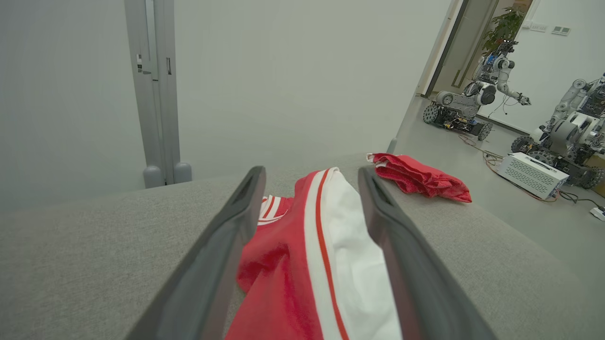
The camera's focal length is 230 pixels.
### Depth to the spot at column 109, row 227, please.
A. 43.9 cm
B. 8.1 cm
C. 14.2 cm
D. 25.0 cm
D. 25.0 cm

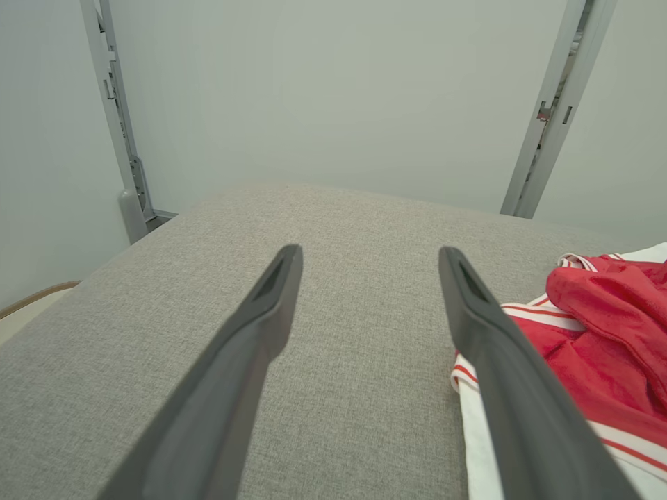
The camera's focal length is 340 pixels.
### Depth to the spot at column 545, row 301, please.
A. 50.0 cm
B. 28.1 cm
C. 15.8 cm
B. 28.1 cm

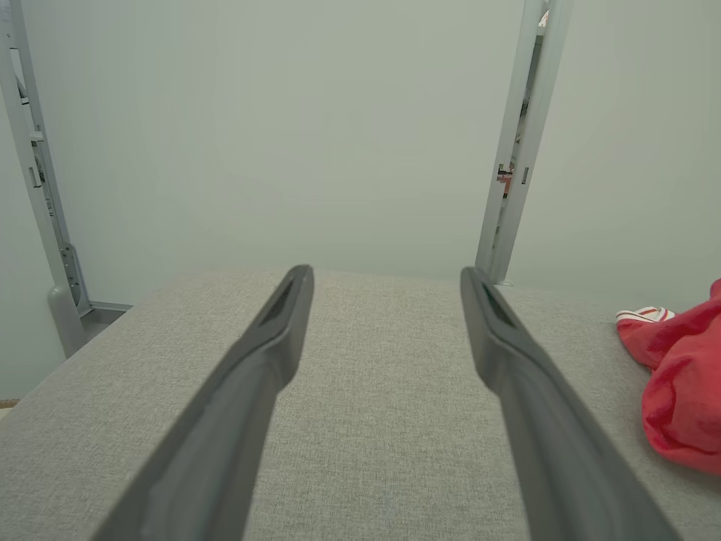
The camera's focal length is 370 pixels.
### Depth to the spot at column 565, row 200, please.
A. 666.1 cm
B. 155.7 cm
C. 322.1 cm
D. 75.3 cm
D. 75.3 cm

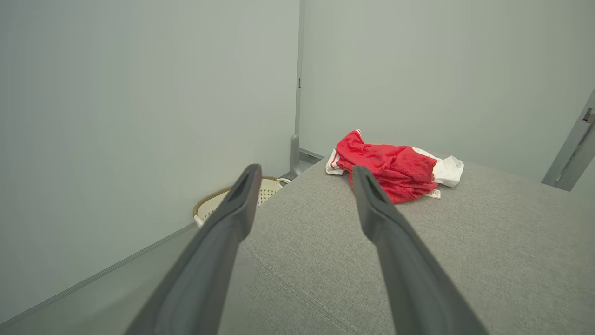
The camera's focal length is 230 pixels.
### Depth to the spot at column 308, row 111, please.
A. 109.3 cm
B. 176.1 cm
A. 109.3 cm

